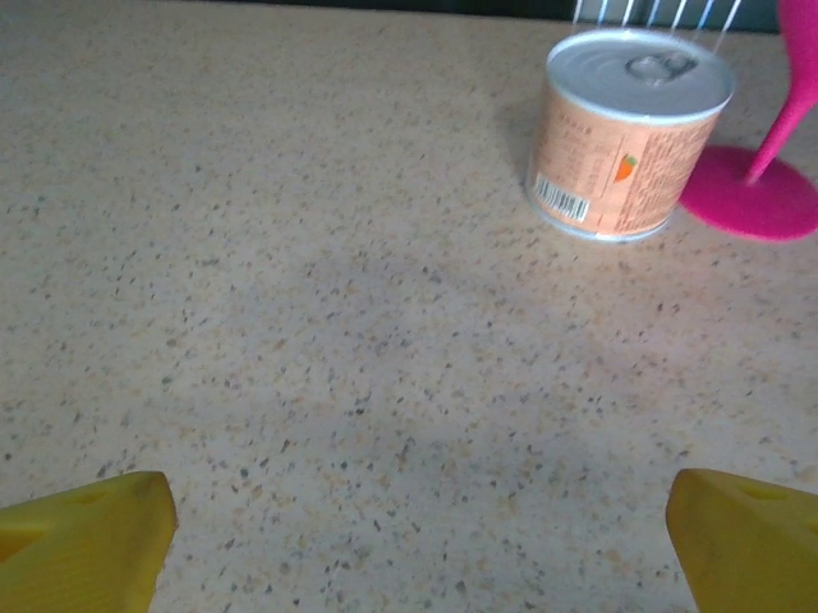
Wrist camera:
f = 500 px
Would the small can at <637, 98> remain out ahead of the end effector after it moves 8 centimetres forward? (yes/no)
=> Yes.
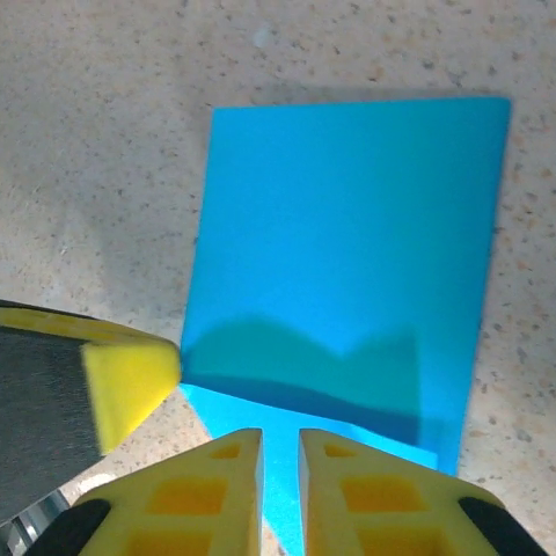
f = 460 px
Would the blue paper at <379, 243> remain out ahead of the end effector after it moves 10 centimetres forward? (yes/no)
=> No.
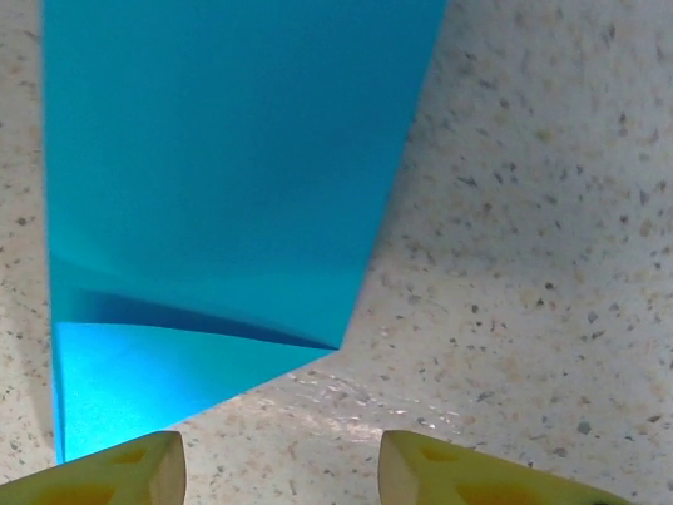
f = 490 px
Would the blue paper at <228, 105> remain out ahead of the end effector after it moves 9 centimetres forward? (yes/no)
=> No.
